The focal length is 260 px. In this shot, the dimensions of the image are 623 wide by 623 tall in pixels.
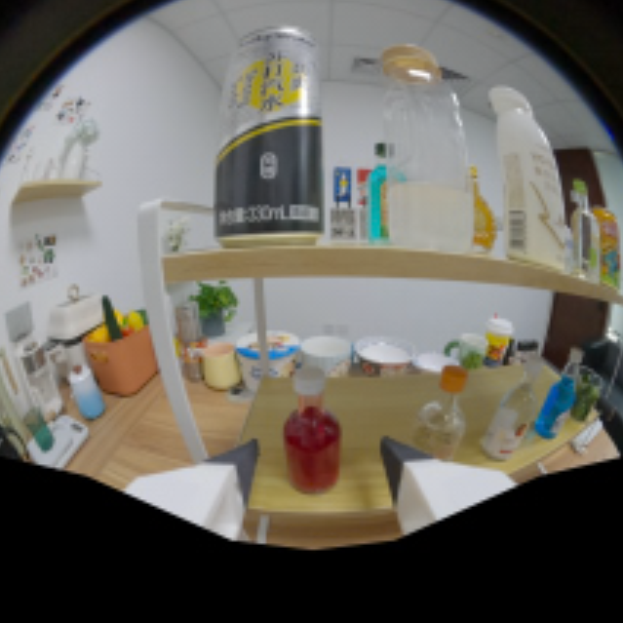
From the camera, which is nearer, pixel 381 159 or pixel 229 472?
pixel 229 472

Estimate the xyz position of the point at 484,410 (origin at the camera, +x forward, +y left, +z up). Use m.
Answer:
(0.227, -0.198, -0.112)

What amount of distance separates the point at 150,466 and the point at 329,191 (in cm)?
190.4

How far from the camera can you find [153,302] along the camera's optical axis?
9.2 cm

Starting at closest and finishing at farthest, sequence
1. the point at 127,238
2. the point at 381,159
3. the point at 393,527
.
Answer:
the point at 381,159 < the point at 393,527 < the point at 127,238

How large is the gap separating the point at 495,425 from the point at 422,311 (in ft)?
6.533

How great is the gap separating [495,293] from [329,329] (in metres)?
1.614

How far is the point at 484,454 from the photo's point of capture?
0.165m

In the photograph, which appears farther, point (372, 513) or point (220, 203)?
point (372, 513)

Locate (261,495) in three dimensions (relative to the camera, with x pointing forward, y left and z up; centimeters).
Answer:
(15.0, 3.7, -13.6)

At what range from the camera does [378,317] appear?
2.012 metres

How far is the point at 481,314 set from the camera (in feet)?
6.520

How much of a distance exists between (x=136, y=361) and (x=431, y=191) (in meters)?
0.647

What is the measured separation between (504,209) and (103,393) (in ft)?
2.707

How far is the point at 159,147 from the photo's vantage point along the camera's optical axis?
3.181ft

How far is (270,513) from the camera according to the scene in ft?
0.455

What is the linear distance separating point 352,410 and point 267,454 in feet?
0.340

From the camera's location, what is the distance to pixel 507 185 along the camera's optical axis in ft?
0.386

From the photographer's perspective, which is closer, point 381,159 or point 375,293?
point 381,159

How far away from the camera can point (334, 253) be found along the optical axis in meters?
0.088

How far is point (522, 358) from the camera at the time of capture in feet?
1.868

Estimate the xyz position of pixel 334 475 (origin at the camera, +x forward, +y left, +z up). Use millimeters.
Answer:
(153, -16, -115)

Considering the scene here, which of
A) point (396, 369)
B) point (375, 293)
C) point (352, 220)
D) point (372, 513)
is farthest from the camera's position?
point (375, 293)
